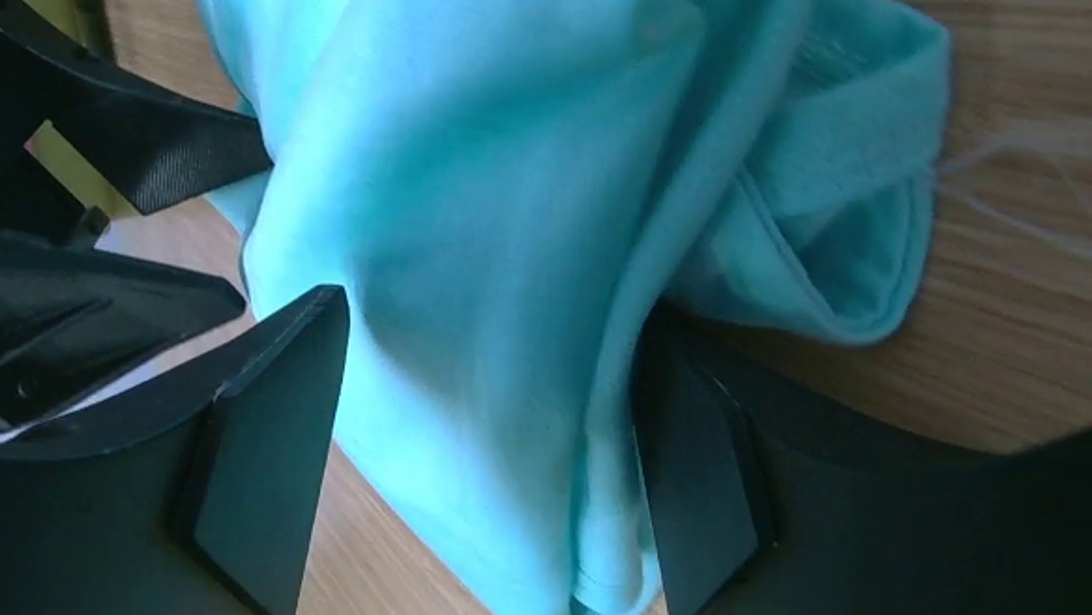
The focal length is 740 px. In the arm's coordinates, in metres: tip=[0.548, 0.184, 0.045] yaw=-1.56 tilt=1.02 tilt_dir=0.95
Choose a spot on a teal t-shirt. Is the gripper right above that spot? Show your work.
Teal t-shirt: at (454, 47)
Going straight down, the gripper lands at: (481, 303)
Error right in the picture ≈ 0.019 m (measured in the arm's xy plane; from this camera angle, the point appears left of the landing spot)
Error up in the picture ≈ 0.054 m
Picture right, in the arm's axes = (cos(yaw), sin(yaw)) = (cos(-1.56), sin(-1.56)) = (0.011, -1.000)
Picture up, in the arm's axes = (-sin(yaw), cos(yaw)) = (1.000, 0.011)
Move = error right · picture right + error up · picture up = 0.019 · (0.011, -1.000) + 0.054 · (1.000, 0.011) = (0.054, -0.018) m
Goal = tip + move = (0.548, 0.184) + (0.054, -0.018) = (0.602, 0.166) m
Length of the move = √(0.054² + (-0.018)²) = 0.057 m
Lined up (within 0.02 m)? 0.057 ≥ 0.02, so no
